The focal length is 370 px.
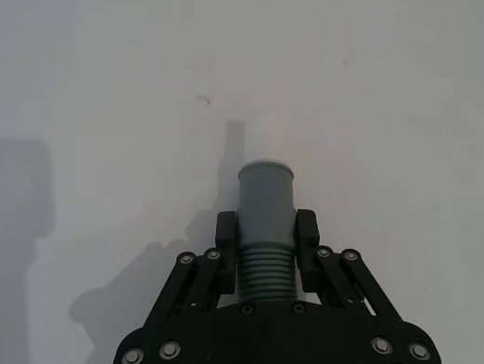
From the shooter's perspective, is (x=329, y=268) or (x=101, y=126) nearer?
(x=329, y=268)

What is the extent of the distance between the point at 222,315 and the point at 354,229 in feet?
0.301

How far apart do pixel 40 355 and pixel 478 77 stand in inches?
11.28

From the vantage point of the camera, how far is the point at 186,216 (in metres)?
0.172

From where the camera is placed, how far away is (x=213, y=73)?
20.0 centimetres

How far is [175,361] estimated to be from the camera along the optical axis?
0.096m

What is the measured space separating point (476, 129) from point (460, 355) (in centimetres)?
13.1

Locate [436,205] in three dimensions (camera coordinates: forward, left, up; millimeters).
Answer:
(191, -104, -13)

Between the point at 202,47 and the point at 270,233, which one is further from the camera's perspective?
the point at 202,47

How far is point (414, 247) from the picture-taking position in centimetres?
17.9

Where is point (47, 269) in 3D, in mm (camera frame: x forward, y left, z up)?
(154, 81, -37)

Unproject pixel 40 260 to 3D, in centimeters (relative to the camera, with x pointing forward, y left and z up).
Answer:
(15.4, 8.4, -3.3)

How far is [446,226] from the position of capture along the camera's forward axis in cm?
18.7

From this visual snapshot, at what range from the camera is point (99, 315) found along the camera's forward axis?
153 mm

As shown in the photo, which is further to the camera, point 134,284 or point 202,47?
point 202,47

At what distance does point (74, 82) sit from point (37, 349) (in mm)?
122

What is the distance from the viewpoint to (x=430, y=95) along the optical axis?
220mm

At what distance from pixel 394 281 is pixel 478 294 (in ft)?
0.152

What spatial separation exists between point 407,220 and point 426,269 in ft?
0.084

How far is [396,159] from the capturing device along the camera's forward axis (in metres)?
0.197

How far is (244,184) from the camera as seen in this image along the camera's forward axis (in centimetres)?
16.7
